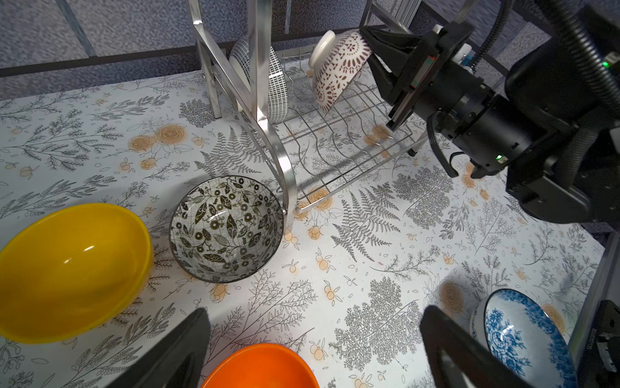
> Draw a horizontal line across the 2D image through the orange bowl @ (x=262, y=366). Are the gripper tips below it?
no
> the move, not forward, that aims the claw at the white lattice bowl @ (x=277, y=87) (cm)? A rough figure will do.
left 5 and up 8
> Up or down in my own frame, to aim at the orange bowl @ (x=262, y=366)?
down
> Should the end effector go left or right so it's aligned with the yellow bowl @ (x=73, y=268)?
left
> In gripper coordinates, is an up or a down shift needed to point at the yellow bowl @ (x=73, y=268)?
down
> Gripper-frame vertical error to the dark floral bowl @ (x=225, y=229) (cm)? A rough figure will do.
down 8
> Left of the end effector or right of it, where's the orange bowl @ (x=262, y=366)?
left
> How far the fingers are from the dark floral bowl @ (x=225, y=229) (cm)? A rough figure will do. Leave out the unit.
22
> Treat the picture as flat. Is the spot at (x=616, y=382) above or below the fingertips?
below
